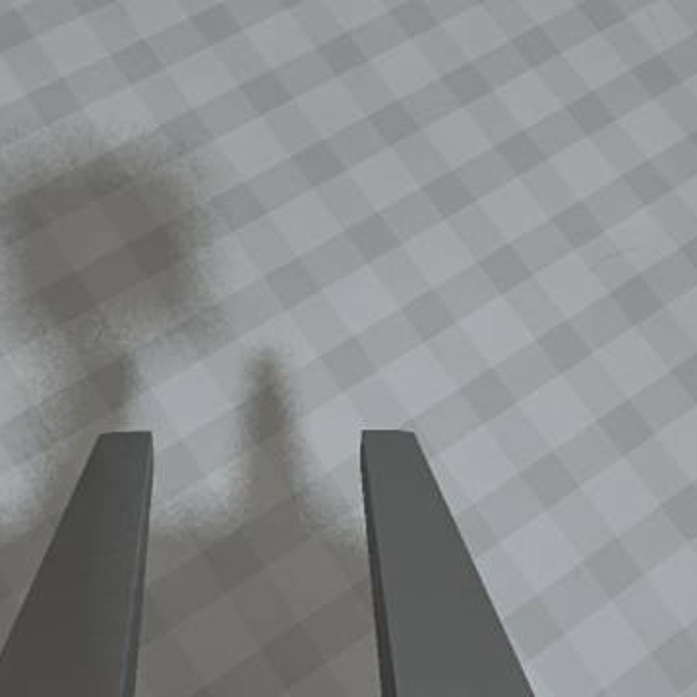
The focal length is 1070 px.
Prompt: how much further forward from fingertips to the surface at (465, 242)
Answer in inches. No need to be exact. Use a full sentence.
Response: The surface at (465, 242) lies ahead of the gripper tips, along the gripper axis, by 5 in.

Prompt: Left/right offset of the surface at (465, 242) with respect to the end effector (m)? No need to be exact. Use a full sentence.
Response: The lateral shift required before the jaws line up with the surface at (465, 242) is 0.05 m to the right.

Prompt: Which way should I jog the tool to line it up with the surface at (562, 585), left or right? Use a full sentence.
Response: With respect to the fingers, the surface at (562, 585) is located on the right.

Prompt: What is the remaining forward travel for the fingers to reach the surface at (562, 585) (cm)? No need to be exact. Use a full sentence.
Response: The approach-axis offset between the TCP and the surface at (562, 585) is 5 cm.

